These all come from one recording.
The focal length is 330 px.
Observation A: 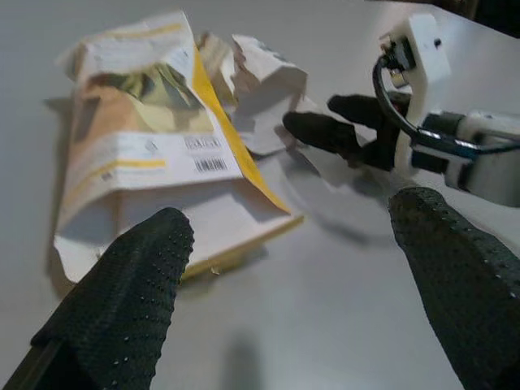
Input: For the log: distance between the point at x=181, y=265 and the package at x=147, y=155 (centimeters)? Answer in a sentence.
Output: As the crow flies, the point at x=181, y=265 to the package at x=147, y=155 is 7.8 cm.
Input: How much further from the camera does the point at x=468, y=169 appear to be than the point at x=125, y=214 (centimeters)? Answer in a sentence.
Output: In this image, the point at x=468, y=169 is behind the point at x=125, y=214 by roughly 5.1 cm.
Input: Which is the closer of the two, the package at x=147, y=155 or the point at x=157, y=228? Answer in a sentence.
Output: Depth-wise, of the package at x=147, y=155 and the point at x=157, y=228, the nearer is the point at x=157, y=228.
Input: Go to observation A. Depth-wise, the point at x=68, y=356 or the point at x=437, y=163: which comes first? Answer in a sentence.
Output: Of the point at x=68, y=356 and the point at x=437, y=163, nearest the camera position is the point at x=68, y=356.
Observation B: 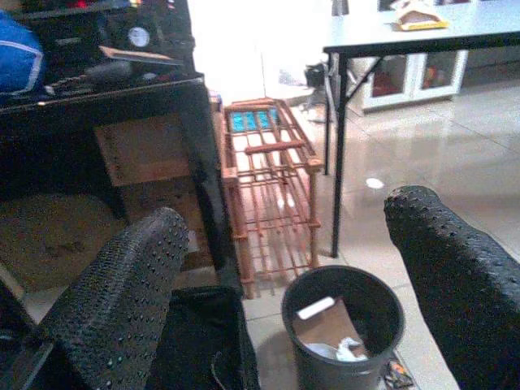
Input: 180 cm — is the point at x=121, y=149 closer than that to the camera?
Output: Yes
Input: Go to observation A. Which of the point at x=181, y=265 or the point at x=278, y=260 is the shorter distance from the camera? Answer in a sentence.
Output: From the camera's viewpoint, the closer of the point at x=181, y=265 and the point at x=278, y=260 is the point at x=181, y=265.
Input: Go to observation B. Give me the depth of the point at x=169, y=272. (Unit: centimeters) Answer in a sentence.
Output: The distance between the lens and the point at x=169, y=272 is 8.9 cm.
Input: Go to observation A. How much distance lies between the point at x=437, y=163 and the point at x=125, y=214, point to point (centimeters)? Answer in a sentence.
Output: The Euclidean distance from the point at x=437, y=163 to the point at x=125, y=214 measures 19.5 cm.
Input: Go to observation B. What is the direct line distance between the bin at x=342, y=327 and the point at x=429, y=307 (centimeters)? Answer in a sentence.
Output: Taking depth into account, the bin at x=342, y=327 and the point at x=429, y=307 are 72.8 cm apart.
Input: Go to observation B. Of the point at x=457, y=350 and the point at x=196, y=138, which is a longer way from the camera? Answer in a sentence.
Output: Depth comparison of the point at x=457, y=350 and the point at x=196, y=138: the farther is the point at x=196, y=138.
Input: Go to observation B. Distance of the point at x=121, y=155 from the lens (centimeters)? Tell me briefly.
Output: The point at x=121, y=155 is at a depth of 77.5 cm.
